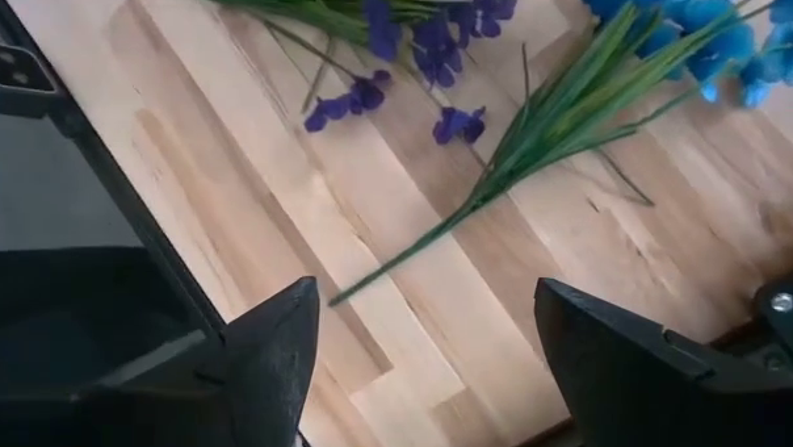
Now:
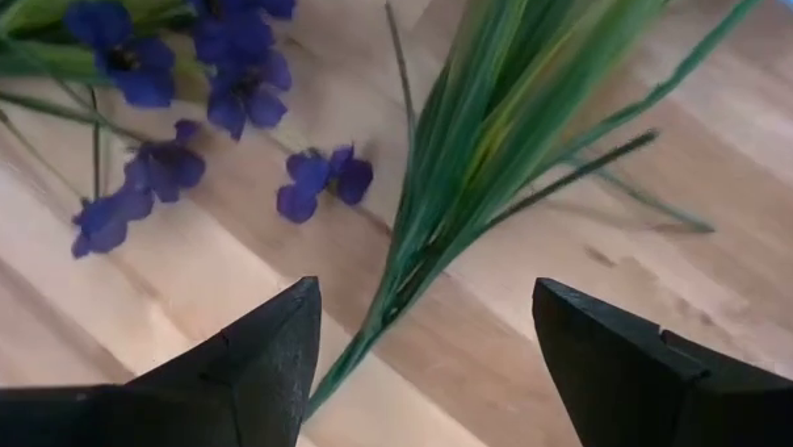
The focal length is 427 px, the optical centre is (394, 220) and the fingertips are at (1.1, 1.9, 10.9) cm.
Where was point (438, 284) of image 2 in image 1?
[501, 200]
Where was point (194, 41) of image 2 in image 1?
[413, 31]
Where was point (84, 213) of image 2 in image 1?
[317, 106]
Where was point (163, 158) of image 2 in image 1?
[363, 88]
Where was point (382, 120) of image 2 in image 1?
[499, 104]
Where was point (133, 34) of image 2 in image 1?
[387, 18]
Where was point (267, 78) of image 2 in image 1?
[448, 62]
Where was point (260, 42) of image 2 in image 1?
[453, 43]
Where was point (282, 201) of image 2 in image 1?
[438, 128]
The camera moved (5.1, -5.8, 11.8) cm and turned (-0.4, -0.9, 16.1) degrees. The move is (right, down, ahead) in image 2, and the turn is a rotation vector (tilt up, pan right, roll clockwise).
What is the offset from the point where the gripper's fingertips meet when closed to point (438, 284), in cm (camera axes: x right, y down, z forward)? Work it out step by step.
In image 1: (501, 200)
Lens distortion: small
Without the rotation = (501, 200) rotated by (0.4, 0.9, -16.1) degrees = (498, 167)
Disparity in y = 167 - 284 = -117 px
Pixels from centre = 167 - 220 = -53 px
Depth = (focal length · move down - pixels from centre · move ahead) / disparity = (427 · (-5.8) - (-53) · 11.8) / (-117) = (-2476.6 - (-625.4)) / (-117) = -1851.2 / (-117) = 15.8 cm
Right of the camera = (x - centre x) · depth / focal length = (438 - 394) · 15.8 / 427 = 1.6 cm
Down from the camera = (y - centre y) · depth / focal length = (284 - 220) · 15.8 / 427 = 2.4 cm
From the fingertips = (right, down, depth) - fingertips = (1.6, 2.4, 15.8) - (1.1, 1.9, 10.9) = (0.5, 0.5, 4.9) cm
Between the fingers? no
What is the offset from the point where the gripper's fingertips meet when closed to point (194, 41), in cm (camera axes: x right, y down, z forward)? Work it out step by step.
In image 1: (413, 31)
Lens distortion: small
Without the rotation = (413, 31) rotated by (0.4, 0.9, -16.1) degrees = (366, 29)
Disparity in x = 366 - 194 = 172 px
Pixels from centre = 366 - 394 = -28 px
Depth = (focal length · move right - pixels from centre · move ahead) / disparity = (427 · 5.1 - (-28) · 11.8) / 172 = (2177.7 - (-330.4)) / 172 = 2508.1 / 172 = 14.6 cm
Right of the camera = (x - centre x) · depth / focal length = (194 - 394) · 14.6 / 427 = -6.8 cm
Down from the camera = (y - centre y) · depth / focal length = (41 - 220) · 14.6 / 427 = -6.1 cm
From the fingertips = (right, down, depth) - fingertips = (-6.8, -6.1, 14.6) - (1.1, 1.9, 10.9) = (-7.9, -8.0, 3.7) cm
Between the fingers? no
